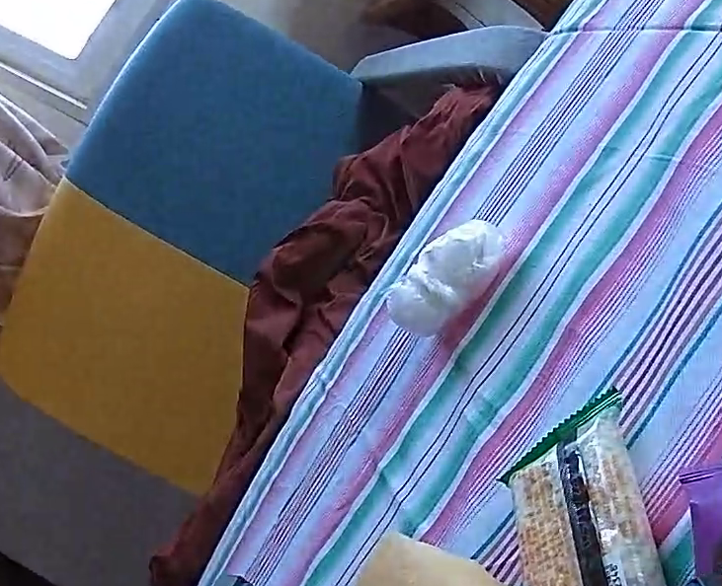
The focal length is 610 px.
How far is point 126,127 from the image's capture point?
0.933m

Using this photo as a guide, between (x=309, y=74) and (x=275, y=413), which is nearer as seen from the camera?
(x=275, y=413)

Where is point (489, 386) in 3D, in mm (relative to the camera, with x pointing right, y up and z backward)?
(65, -47, -299)

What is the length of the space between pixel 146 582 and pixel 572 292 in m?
1.103

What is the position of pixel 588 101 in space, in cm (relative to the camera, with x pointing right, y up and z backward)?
(13.8, 12.8, -35.8)

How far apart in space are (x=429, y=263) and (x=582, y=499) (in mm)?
173

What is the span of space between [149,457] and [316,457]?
0.704 metres

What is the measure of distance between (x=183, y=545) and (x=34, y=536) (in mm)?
746

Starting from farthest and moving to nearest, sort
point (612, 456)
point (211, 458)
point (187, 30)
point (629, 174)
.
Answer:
1. point (211, 458)
2. point (187, 30)
3. point (629, 174)
4. point (612, 456)

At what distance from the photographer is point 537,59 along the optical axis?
44.6 centimetres

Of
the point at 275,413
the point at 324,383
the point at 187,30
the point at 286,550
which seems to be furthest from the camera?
the point at 187,30

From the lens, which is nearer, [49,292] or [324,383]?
[324,383]

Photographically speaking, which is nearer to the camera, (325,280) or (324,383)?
(324,383)

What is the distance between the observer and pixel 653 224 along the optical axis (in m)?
0.258

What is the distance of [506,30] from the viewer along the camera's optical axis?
0.573 metres

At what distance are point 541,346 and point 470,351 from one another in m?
0.054

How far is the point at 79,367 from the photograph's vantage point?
3.212ft

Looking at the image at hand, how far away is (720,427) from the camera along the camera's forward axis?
7.03 inches

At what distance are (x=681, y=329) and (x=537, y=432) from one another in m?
0.079

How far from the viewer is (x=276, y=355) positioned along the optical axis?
613 mm

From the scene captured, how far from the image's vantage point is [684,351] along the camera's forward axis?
0.208 m

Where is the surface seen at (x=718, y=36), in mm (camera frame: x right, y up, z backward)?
(191, 158, -282)

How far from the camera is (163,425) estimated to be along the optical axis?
1001mm
